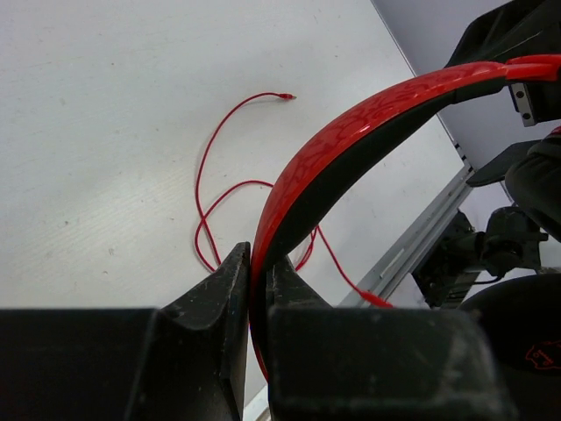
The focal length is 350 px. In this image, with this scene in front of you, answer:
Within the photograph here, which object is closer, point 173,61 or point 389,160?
point 173,61

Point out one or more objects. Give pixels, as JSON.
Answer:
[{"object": "band", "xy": [351, 131]}]

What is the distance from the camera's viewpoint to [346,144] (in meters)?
0.097

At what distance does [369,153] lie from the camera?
0.330 ft

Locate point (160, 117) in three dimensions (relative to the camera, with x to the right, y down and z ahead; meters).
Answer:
(-0.124, -0.105, 0.376)

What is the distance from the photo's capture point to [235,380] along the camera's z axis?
82 millimetres

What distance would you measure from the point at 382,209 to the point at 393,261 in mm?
81

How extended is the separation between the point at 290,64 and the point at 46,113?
12.86 inches

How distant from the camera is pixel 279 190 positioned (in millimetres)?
111

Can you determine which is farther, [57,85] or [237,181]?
[237,181]

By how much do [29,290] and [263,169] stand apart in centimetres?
26.8

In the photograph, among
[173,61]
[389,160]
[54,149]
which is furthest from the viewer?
[389,160]

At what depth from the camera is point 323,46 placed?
55.3 cm

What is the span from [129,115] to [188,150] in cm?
6.9

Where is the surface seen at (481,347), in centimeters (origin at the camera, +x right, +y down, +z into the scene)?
(1.9, 1.2, 3.2)

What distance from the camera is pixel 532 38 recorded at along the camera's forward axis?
0.235m

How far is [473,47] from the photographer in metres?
0.252

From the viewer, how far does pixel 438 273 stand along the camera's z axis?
21.95 inches
